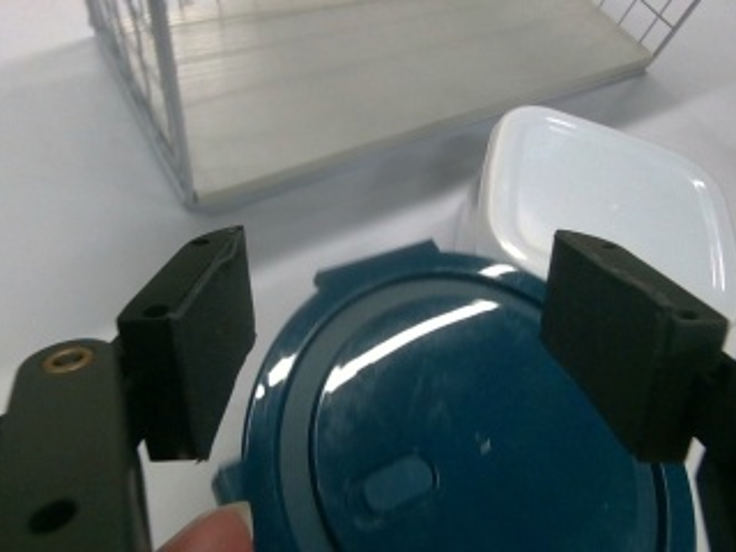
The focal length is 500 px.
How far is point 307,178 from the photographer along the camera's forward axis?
0.29 metres

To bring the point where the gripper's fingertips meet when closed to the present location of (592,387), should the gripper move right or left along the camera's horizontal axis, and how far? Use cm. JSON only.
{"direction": "right", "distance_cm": 3.7}

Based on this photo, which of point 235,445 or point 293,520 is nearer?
point 293,520

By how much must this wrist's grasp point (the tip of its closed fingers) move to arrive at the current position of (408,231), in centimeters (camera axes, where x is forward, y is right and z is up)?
(17.7, 1.9, 2.1)

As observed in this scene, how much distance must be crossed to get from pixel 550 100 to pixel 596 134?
13.0 cm

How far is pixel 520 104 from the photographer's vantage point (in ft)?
1.16

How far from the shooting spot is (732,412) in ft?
0.23

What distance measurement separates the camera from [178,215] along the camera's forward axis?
0.26m

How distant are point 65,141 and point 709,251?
0.33m

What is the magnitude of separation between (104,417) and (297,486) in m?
0.09

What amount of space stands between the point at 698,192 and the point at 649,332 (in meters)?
0.22

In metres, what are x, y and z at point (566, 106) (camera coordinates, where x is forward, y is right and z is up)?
(0.376, 0.150, 0.128)

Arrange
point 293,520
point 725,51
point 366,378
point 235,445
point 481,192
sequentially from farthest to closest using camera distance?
point 725,51 > point 481,192 > point 235,445 > point 366,378 > point 293,520

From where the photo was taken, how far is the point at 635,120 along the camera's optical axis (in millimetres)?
384

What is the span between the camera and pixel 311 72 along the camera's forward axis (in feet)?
1.04

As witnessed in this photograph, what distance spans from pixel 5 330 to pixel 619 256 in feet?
0.78

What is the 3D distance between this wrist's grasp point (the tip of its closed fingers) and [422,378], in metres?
0.07

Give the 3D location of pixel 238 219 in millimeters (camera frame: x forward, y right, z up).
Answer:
(266, -69, 30)

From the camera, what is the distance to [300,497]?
14.2cm

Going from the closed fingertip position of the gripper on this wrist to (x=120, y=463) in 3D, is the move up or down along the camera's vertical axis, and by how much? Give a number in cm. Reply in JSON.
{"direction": "down", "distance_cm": 2.5}

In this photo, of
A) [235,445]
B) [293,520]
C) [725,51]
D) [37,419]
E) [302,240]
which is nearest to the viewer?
[37,419]

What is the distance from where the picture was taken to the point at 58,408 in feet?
0.21

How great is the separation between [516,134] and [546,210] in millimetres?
47

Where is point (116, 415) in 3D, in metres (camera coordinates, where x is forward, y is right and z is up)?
(0.062, -0.032, -0.018)

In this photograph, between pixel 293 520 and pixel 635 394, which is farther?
pixel 293 520

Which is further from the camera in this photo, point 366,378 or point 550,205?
point 550,205

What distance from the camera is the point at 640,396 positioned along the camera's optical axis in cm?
8.0
